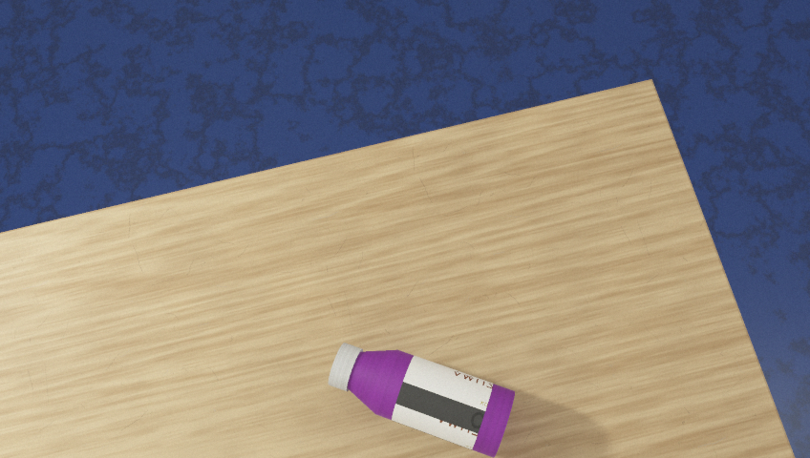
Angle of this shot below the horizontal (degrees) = 73 deg
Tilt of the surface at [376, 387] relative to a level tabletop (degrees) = 29 deg
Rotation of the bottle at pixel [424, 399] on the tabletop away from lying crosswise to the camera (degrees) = 20 deg
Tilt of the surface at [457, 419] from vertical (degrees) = 67 deg
